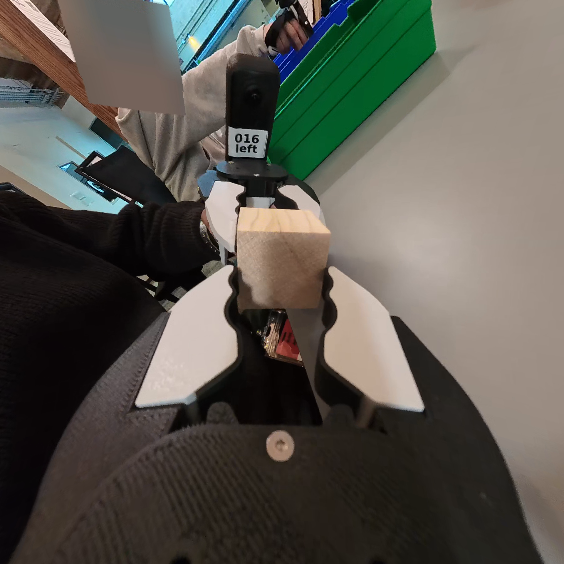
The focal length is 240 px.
**Compute the depth of the spot at pixel (298,189) in camera coordinates. I need it in centimetres.**
about 22.3 cm

**What's farther from the viewpoint: the spot at pixel (212,20) or the spot at pixel (352,18)?**
the spot at pixel (212,20)

**depth from camera for the spot at pixel (353,107)
I need it in centimetres.**
about 36.0 cm

**Would you say the spot at pixel (514,469) is behind the spot at pixel (41,246), depth-wise, from the camera's view? True or false?**
false

**Could you estimate how far the spot at pixel (18,119) is from the camera (centimetres)?**
about 370.0 cm

